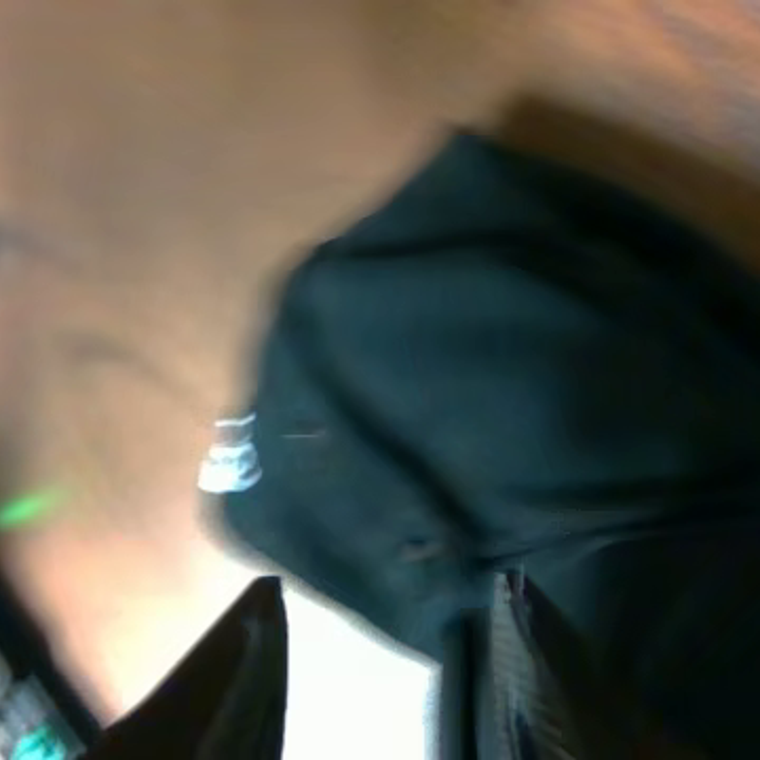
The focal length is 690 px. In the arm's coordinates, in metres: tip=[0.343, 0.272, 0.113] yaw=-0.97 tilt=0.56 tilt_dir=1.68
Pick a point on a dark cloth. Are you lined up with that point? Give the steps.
Dark cloth: at (564, 410)
Where the gripper would land: (546, 478)
Offset right in the picture ≈ 0.003 m
Offset up in the picture ≈ 0.016 m
Picture right, in the arm's axes = (cos(yaw), sin(yaw)) = (cos(-0.97), sin(-0.97)) = (0.565, -0.825)
Picture up, in the arm's axes = (-sin(yaw), cos(yaw)) = (0.825, 0.565)
Move = offset right · picture right + offset up · picture up = 0.003 · (0.565, -0.825) + 0.016 · (0.825, 0.565) = (0.015, 0.007) m
New position = tip + move = (0.343, 0.272) + (0.015, 0.007) = (0.358, 0.279) m
Distance to move = √(0.015² + 0.007²) = 0.017 m
Lined up (within 0.02 m)? 0.017 < 0.02, so yes
